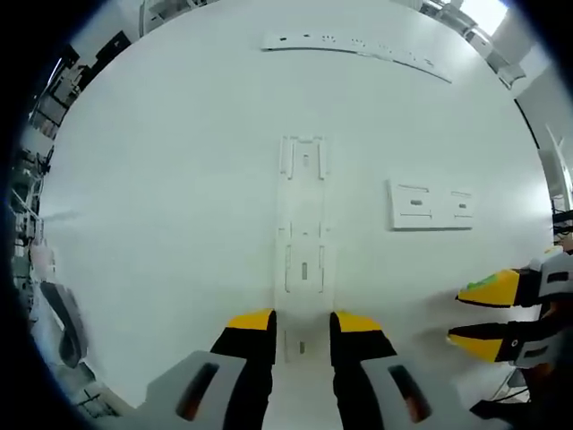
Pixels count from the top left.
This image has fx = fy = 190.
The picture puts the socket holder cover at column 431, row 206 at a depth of 0.136 metres.
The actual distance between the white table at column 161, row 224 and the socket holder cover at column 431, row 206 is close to 0.241 metres.
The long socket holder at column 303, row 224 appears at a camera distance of 0.136 metres.
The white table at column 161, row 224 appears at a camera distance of 0.139 metres.
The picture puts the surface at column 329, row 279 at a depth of 0.131 metres.
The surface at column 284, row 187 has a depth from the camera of 0.141 metres.
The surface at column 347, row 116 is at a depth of 0.150 metres.
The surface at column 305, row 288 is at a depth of 0.130 metres.
